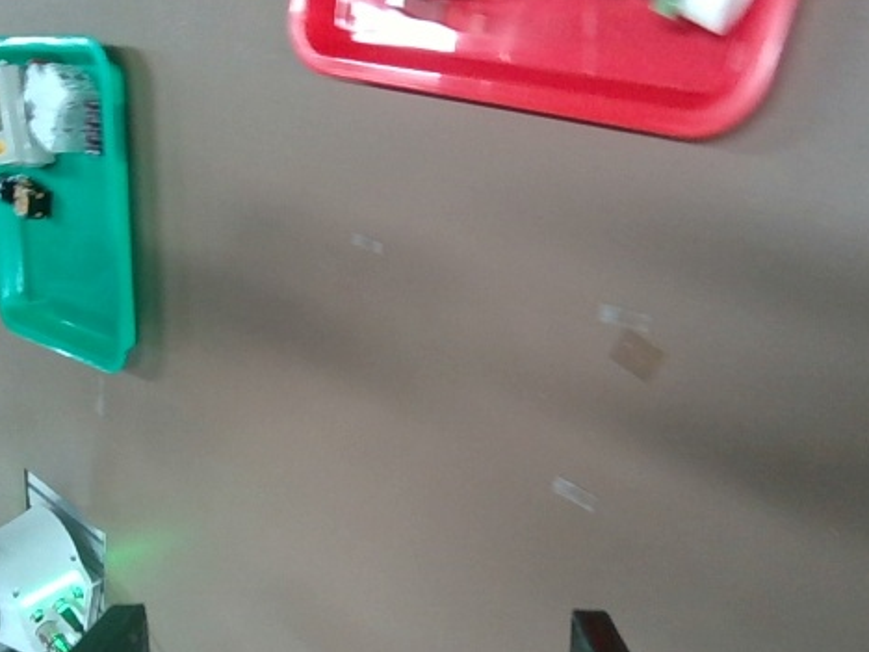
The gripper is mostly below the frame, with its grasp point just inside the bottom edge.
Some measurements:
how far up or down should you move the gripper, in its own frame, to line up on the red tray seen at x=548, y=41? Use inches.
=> Up by 8.9 in
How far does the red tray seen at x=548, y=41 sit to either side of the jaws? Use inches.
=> Right by 3.8 in
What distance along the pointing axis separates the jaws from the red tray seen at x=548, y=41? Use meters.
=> 0.306 m
